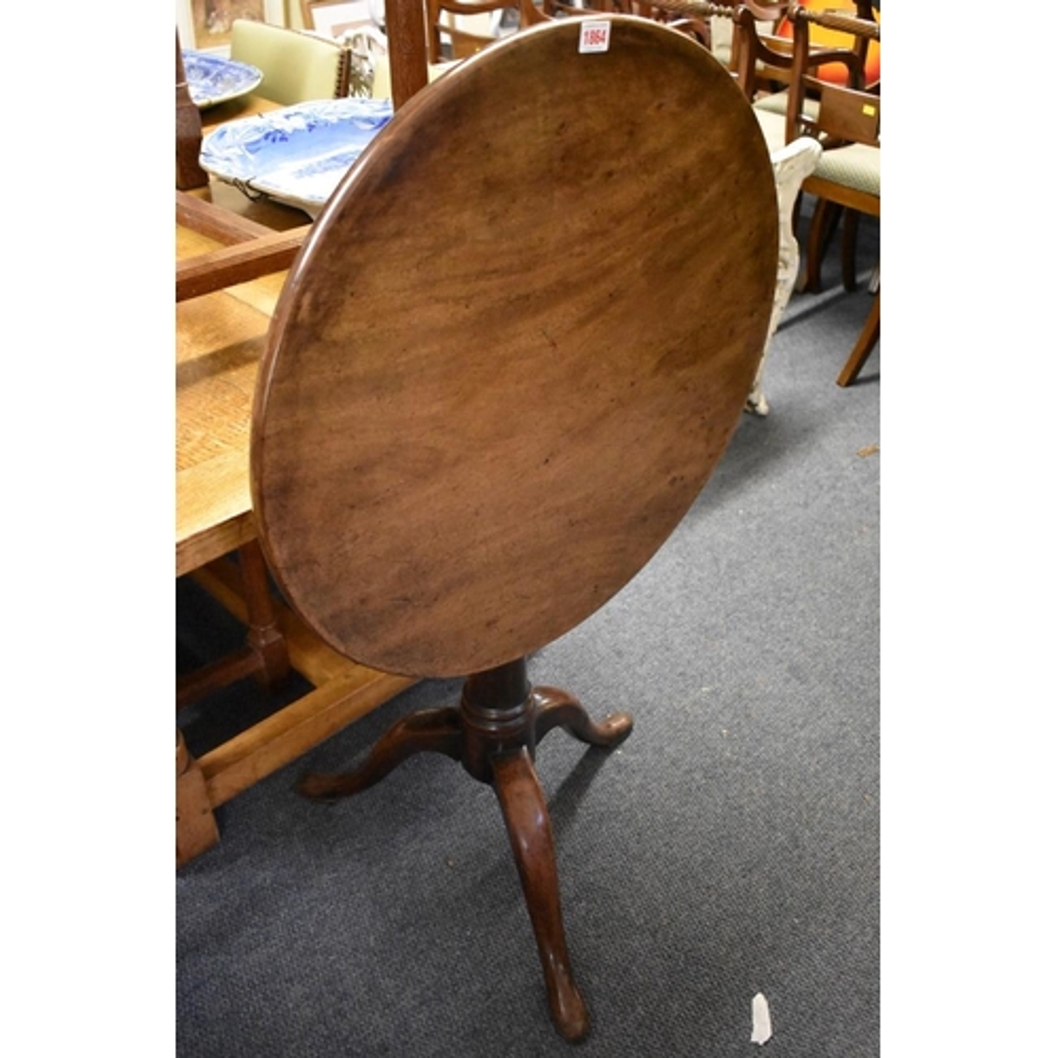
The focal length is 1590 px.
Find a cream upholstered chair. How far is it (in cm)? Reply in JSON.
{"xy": [290, 62], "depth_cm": 465.8}
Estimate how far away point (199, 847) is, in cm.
344.1
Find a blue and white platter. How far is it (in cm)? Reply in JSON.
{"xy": [295, 149], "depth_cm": 348.3}
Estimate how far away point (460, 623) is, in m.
2.664
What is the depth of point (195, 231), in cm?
330.9
